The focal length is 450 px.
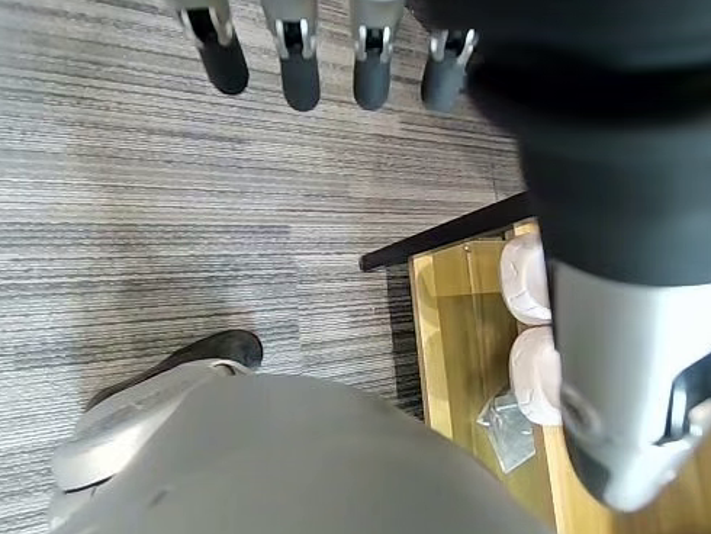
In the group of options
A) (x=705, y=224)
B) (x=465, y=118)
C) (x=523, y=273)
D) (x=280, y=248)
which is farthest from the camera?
(x=465, y=118)

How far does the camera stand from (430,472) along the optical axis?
0.145 meters

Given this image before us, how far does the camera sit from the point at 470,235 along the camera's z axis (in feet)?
1.472

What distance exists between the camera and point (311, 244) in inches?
24.50

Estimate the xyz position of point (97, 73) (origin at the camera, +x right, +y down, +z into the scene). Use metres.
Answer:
(-0.303, -0.228, 0.534)

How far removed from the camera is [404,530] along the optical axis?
122mm

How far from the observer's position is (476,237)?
0.454 meters

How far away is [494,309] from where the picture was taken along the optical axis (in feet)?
2.067

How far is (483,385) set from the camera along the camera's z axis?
23.69 inches

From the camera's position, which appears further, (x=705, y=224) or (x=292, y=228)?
(x=292, y=228)

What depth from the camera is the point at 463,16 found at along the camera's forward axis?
0.199 ft

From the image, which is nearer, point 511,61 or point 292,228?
point 511,61

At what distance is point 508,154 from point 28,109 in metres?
0.710

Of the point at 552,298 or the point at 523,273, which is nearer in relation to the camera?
the point at 552,298

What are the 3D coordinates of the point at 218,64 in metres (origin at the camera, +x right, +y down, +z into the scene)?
(-0.043, -0.063, 0.141)

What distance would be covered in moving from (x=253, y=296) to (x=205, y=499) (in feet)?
1.448

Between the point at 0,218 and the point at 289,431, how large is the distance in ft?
1.534

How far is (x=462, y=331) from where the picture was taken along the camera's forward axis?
1.965ft

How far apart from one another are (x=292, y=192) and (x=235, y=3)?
272 mm

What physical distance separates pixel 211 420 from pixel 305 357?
396mm

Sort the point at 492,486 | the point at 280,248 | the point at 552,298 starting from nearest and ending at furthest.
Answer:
the point at 552,298
the point at 492,486
the point at 280,248

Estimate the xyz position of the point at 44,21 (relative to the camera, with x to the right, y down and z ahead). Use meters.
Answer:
(-0.354, -0.280, 0.516)

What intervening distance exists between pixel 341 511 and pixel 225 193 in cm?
50.5
